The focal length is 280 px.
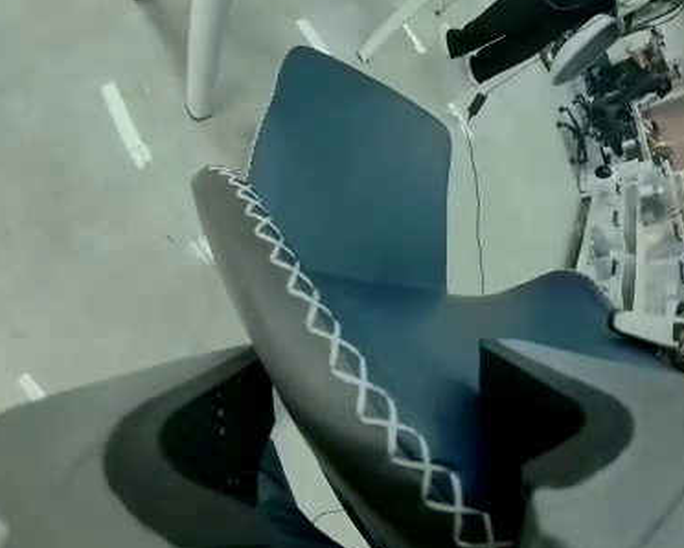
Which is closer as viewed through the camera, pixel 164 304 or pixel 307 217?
pixel 307 217

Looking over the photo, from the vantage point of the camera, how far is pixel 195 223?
2.296 ft

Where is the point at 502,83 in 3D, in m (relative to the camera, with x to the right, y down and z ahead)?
(1.133, -1.311, 1.456)

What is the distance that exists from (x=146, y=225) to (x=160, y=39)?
56.5 cm

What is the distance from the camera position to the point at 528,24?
0.790 metres

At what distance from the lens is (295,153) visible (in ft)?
1.193

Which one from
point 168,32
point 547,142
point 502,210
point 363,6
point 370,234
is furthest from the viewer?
point 547,142

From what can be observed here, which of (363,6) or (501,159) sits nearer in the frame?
(363,6)

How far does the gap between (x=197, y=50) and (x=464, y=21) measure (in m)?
1.880

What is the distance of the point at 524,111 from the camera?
5.213ft

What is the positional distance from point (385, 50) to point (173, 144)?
95.8 cm

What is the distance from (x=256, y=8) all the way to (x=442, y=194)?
94.7 centimetres

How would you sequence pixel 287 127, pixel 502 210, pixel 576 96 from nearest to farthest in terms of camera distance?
pixel 287 127 < pixel 502 210 < pixel 576 96

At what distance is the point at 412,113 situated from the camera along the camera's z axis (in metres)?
0.463

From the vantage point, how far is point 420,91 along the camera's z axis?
41.55 inches

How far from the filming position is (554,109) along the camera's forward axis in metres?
1.943

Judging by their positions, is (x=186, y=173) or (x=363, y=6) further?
(x=363, y=6)

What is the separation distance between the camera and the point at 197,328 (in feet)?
2.351

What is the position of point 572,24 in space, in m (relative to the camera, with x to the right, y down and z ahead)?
(1.039, -1.078, 0.670)

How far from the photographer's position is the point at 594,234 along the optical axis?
1.607m

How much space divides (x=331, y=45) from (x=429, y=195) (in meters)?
0.834

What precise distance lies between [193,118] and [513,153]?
1.759 meters

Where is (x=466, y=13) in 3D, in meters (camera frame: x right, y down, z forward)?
(0.847, -1.795, 1.281)
